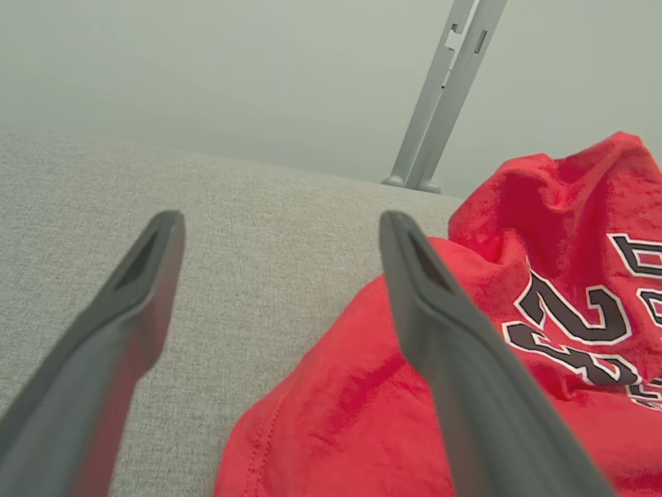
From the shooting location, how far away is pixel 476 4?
28.03 inches

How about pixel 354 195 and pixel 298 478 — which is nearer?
pixel 298 478

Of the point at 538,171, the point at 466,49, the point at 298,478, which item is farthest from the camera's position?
the point at 466,49

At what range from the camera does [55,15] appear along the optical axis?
2.009ft

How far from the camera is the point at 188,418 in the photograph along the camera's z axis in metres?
0.226

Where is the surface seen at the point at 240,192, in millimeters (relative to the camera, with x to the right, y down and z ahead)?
(-75, -47, 402)

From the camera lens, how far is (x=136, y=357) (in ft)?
0.255

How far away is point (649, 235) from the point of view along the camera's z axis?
336mm

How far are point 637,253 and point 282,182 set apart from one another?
269mm

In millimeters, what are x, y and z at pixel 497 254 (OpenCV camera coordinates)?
(113, 3, 352)

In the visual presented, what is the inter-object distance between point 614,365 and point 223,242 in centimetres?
25.1

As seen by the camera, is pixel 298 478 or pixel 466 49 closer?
pixel 298 478

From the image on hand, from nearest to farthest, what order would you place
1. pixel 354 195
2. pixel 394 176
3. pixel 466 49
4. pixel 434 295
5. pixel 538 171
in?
pixel 434 295 < pixel 538 171 < pixel 354 195 < pixel 466 49 < pixel 394 176

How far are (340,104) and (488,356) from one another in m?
0.726

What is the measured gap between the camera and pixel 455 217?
362 millimetres

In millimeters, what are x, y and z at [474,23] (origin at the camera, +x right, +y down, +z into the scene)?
(214, -336, 729)

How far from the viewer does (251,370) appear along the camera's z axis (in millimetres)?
257

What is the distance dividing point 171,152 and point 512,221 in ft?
0.970

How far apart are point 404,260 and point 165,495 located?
165 mm

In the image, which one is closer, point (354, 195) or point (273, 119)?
point (354, 195)

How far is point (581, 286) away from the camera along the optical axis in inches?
13.87

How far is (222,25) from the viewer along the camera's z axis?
0.663 meters

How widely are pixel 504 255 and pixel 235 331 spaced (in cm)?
18.3
